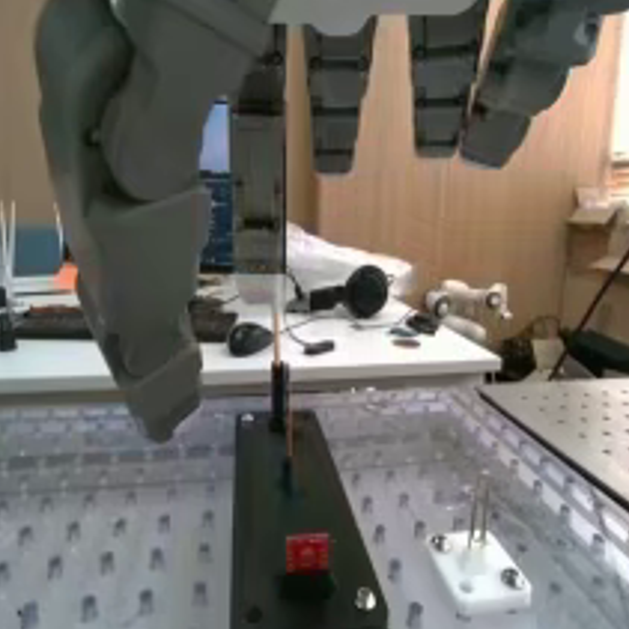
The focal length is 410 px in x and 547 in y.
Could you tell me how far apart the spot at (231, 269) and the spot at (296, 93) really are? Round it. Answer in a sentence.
As the crow flies, the spot at (231, 269) to the spot at (296, 93) is 1.9 m.
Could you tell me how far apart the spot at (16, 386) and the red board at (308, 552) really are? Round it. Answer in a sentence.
As the crow flies, the spot at (16, 386) to the red board at (308, 552) is 0.6 m.
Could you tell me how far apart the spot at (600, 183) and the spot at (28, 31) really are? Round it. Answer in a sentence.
As the crow flies, the spot at (600, 183) to the spot at (28, 31) is 3.9 m.
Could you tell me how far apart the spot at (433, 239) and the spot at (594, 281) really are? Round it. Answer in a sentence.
As the crow flies, the spot at (433, 239) to the spot at (594, 281) is 1.2 m.
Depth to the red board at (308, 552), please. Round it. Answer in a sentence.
In camera coordinates, the red board at (308, 552) has a depth of 0.2 m.
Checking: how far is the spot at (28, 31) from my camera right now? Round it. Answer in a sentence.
The z-distance from the camera to the spot at (28, 31) is 2.3 m.
